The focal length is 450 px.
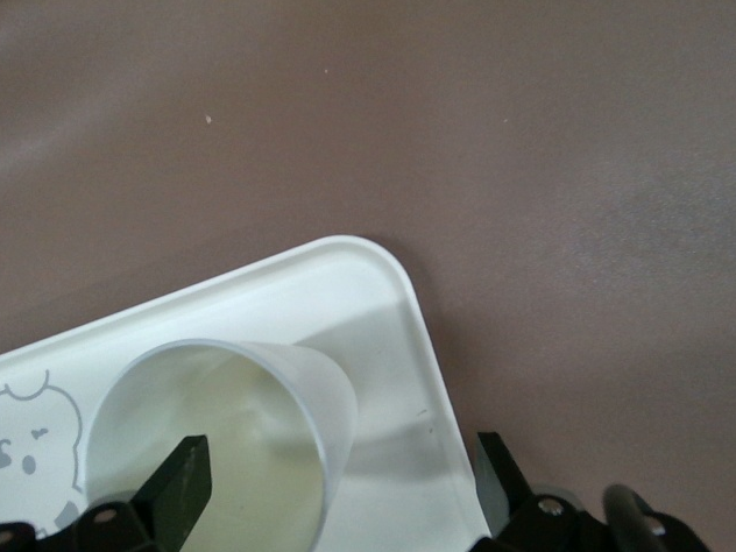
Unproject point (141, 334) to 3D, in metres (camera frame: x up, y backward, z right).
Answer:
(-0.030, -0.227, -0.114)

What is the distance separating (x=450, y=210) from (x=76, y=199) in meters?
0.198

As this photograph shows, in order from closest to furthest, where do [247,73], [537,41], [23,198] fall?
[537,41] → [247,73] → [23,198]

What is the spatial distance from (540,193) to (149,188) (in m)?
0.192

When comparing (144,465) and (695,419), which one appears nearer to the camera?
(144,465)

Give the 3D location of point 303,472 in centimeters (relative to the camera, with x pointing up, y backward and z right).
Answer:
(-8.7, -20.0, -2.9)

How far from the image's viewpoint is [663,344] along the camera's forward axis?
18.2 cm

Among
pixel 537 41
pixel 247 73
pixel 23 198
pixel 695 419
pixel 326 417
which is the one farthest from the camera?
pixel 23 198

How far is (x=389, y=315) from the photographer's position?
20.1 cm

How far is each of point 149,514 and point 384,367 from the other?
10.9 cm

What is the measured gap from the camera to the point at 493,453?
13.1cm

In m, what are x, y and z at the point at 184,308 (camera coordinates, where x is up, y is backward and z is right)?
(-0.016, -0.222, -0.090)

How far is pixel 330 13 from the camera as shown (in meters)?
0.218

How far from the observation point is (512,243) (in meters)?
0.196

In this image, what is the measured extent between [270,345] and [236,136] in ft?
0.346

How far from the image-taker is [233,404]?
0.204m

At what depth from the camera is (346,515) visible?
201mm

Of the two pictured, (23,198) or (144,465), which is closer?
(144,465)

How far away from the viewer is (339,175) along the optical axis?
213 mm

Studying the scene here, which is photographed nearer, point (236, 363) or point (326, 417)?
point (326, 417)

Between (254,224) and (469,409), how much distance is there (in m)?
0.132

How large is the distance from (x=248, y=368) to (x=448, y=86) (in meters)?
0.157

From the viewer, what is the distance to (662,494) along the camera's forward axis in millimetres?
179
